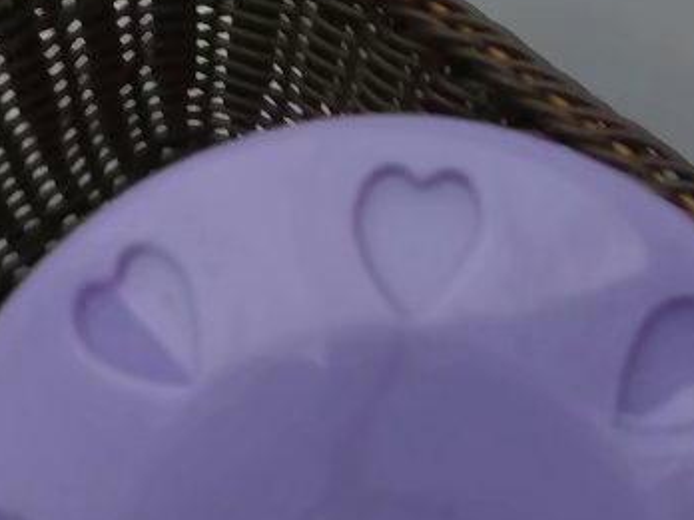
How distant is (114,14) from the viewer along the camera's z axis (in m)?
0.330

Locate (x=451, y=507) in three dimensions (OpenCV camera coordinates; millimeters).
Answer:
(7, 16, 81)

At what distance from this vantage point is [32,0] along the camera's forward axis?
30.5 centimetres

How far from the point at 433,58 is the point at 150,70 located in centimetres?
9.2

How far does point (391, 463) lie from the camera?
81mm

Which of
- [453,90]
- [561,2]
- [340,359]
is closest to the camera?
[340,359]

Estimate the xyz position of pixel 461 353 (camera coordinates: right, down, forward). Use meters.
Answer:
(0.008, 0.006, 0.080)

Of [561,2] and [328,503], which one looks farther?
[561,2]

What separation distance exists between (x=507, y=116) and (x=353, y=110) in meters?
0.064

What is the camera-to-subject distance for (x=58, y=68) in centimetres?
32.8

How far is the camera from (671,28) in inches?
14.68

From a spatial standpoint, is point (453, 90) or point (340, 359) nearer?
point (340, 359)

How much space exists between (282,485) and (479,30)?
237mm

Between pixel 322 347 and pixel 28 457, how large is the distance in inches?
0.84

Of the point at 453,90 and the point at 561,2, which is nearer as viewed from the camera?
the point at 453,90

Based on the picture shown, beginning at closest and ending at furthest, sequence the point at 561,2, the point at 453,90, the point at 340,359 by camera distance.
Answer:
the point at 340,359
the point at 453,90
the point at 561,2

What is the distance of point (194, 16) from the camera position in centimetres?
35.3

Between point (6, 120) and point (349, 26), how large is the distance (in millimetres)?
97

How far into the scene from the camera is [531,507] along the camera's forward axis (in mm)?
81

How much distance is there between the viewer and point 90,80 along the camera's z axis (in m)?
0.338

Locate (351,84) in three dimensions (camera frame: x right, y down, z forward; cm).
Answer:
(0.1, -5.1, 34.7)

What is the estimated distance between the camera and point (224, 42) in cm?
36.1
